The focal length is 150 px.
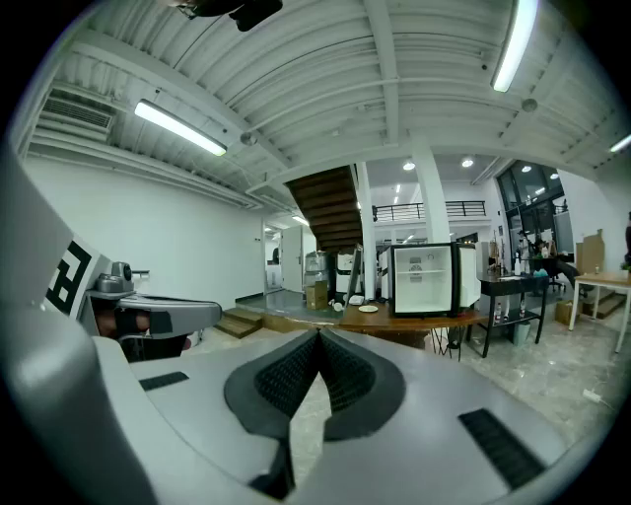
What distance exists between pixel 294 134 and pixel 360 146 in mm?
1256

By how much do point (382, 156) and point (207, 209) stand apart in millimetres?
4390

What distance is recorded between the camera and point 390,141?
213.1 cm

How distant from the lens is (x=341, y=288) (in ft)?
12.14

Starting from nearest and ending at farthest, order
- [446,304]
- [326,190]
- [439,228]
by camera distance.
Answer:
[446,304] < [439,228] < [326,190]

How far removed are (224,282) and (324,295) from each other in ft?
9.38

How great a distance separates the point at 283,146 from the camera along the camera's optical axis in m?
2.56

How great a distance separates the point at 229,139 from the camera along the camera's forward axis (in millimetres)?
2096

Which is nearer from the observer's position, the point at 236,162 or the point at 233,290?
the point at 236,162

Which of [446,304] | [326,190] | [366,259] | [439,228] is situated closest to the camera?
[446,304]

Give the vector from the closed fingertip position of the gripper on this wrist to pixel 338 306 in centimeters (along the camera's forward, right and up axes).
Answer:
(265.0, 42.6, -93.6)

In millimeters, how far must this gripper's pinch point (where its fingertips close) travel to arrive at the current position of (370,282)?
2684

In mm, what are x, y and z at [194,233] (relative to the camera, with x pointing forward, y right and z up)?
(3101, -3081, 550)

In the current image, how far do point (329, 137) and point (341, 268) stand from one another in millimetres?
2926

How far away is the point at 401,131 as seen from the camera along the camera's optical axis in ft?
6.76

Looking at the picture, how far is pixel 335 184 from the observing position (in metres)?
3.50

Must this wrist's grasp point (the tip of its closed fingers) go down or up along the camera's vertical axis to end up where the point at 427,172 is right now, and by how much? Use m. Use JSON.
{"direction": "up", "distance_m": 1.435}

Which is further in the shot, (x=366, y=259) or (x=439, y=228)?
(x=366, y=259)

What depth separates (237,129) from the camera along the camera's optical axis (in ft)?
5.75

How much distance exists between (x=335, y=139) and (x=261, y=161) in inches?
65.80

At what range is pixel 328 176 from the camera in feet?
10.71

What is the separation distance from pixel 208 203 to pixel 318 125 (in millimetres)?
3373

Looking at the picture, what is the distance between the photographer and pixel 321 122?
203.5cm

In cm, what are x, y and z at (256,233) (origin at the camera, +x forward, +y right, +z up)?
(496.0, -210.7, 76.3)

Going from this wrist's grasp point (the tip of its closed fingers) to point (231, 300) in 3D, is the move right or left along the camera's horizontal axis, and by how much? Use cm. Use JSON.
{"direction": "left", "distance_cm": 253.2}

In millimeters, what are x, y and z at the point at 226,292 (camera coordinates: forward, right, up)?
(3830, -2616, -1081)

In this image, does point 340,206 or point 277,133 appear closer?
point 277,133
